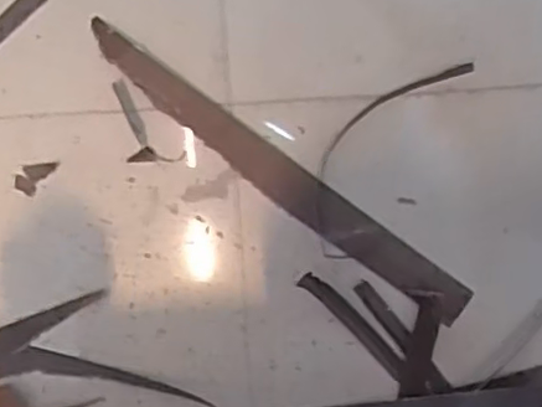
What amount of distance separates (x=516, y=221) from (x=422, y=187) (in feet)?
0.30

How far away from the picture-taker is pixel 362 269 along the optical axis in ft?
2.25

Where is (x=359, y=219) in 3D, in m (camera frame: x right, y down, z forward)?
(0.079, 0.014, 0.683)

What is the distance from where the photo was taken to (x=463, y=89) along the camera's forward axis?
0.66m

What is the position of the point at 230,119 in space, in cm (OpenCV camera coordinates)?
(-3.6, -7.3, 67.5)

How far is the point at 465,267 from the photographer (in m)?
0.69

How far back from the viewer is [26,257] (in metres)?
0.71

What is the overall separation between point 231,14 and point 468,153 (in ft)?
0.79

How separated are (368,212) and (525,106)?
16.3 centimetres

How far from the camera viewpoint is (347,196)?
0.68 meters

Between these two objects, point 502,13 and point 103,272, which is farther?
point 103,272

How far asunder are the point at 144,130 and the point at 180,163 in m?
0.04

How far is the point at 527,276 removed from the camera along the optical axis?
26.89 inches

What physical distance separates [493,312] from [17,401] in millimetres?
451

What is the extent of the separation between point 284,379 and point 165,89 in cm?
28.5

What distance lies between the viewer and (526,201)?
0.67m

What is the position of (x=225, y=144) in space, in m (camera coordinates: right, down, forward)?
(-0.040, -0.052, 0.676)

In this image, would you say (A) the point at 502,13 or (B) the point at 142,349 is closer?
(A) the point at 502,13

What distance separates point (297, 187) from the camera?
2.239 ft

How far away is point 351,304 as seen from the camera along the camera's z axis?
672mm
